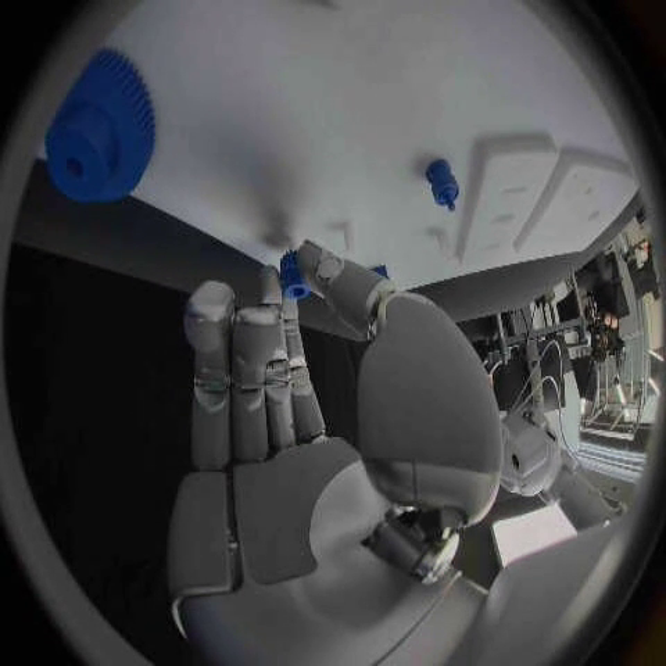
[request] Which is the more distant of the point at (425, 260) and the short peg near (441, 182)?
[reply] the point at (425, 260)
[request] Distance of the point at (366, 131) from the lens?
[reply] 6.1 centimetres
[request] Depth-wise, the point at (389, 265) or the point at (301, 217): which comes first?
[reply] the point at (301, 217)
[request] Tell me the distance from the camera to the point at (254, 175).
[reply] 7.6 centimetres
